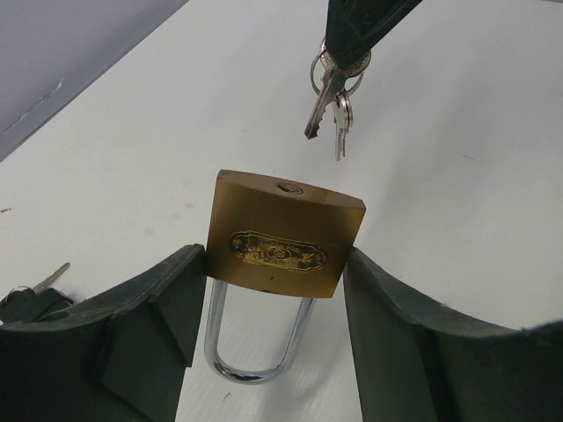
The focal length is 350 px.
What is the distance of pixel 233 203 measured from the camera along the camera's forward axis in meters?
0.125

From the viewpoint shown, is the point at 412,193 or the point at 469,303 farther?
the point at 412,193

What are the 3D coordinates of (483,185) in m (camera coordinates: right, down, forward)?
(0.187, -0.028, 0.323)

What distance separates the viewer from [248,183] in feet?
0.411

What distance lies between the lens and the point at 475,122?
362 mm

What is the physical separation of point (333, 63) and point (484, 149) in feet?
0.930

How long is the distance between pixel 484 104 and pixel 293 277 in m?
0.353

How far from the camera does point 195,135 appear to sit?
40.3cm

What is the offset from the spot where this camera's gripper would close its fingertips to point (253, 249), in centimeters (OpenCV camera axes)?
(-0.7, -0.3, -1.9)

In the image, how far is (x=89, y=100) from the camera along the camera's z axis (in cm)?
46.4

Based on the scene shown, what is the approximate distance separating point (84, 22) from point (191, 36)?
0.486 feet

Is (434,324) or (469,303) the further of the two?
(469,303)

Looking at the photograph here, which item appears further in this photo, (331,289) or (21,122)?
(21,122)

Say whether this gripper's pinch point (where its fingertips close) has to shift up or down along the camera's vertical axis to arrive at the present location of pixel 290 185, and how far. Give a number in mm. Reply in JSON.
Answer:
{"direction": "up", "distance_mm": 27}

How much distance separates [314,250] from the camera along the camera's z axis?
0.428 ft

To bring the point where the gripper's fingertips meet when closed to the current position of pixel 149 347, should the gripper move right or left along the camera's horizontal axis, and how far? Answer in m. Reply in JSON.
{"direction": "left", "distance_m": 0.031}

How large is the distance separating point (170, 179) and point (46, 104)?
255 millimetres

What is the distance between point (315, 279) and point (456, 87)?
1.179ft

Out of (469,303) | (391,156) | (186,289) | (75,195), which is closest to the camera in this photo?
(186,289)

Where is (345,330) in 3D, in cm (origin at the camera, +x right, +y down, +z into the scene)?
(4.7, 9.1, 27.1)

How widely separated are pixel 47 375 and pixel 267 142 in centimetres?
34.5

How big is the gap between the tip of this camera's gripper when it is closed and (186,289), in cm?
4.3

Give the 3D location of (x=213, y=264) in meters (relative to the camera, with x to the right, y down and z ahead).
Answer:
(-0.028, 0.020, 0.136)

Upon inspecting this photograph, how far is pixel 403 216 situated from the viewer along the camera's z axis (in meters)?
0.316

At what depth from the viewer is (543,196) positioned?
0.309m

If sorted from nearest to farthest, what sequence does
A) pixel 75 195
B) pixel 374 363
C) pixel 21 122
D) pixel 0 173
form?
1. pixel 374 363
2. pixel 75 195
3. pixel 0 173
4. pixel 21 122

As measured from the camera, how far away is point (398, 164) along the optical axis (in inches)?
13.64
